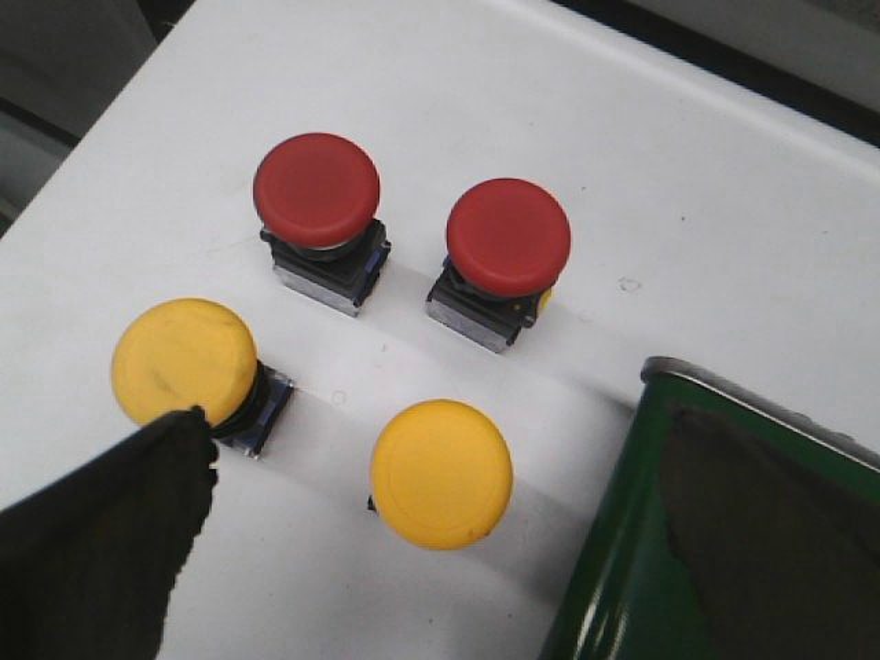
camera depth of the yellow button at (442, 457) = 18.0cm
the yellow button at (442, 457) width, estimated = 3.7cm
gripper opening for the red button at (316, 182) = 3.7cm
